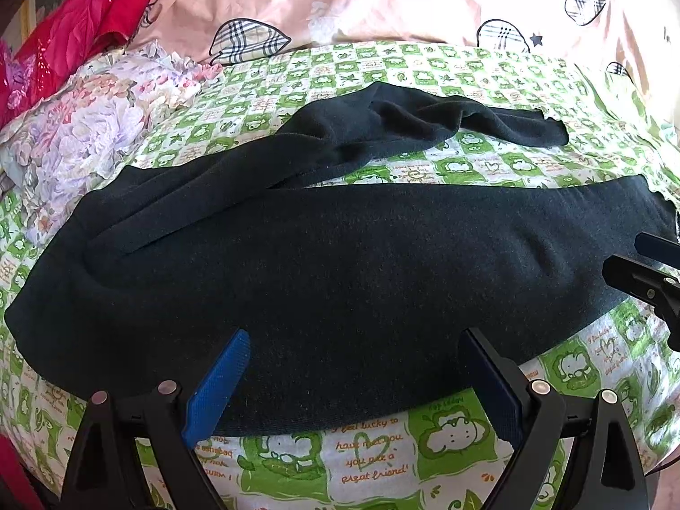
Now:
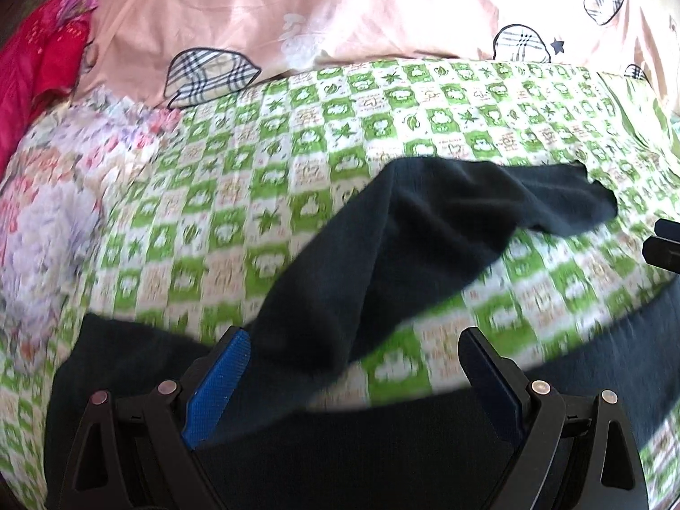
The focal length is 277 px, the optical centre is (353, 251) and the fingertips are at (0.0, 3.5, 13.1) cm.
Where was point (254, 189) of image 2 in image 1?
[279, 103]
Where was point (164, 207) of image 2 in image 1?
[205, 116]
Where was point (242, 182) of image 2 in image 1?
[271, 100]
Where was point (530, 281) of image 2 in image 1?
[480, 154]
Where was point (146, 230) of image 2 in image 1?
[188, 128]
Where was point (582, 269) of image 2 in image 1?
[530, 159]
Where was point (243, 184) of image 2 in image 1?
[272, 102]
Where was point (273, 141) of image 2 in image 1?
[296, 82]
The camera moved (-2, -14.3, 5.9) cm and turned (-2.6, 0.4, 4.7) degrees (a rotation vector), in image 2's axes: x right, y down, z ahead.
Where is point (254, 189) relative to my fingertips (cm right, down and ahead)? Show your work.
In image 1: (279, 103)
Lens distortion: too large to triangulate
Depth: about 25.8 cm
Right of the camera: about -9.8 cm
Down from the camera: about -6.2 cm
Offset = (right, down, depth) - fingertips = (-9.8, -6.2, 25.8) - (0.0, 3.5, 13.1) = (-9.8, -9.7, 12.7) cm
Would closing now pinch that exact spot? no
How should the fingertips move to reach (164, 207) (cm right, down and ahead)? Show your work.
In image 1: (205, 116)
Lens distortion: too large to triangulate
Depth: about 25.7 cm
Right of the camera: about -21.3 cm
Down from the camera: about -5.0 cm
Offset = (right, down, depth) - fingertips = (-21.3, -5.0, 25.7) - (0.0, 3.5, 13.1) = (-21.3, -8.5, 12.6) cm
Would closing now pinch that exact spot? no
